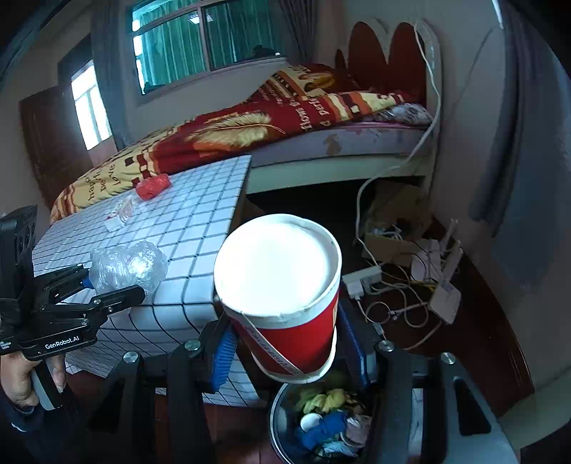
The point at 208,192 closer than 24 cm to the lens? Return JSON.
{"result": false}

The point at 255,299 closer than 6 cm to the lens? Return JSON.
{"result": false}

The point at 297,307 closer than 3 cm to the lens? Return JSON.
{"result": false}

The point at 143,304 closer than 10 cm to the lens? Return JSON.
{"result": false}

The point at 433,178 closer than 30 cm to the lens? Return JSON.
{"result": false}

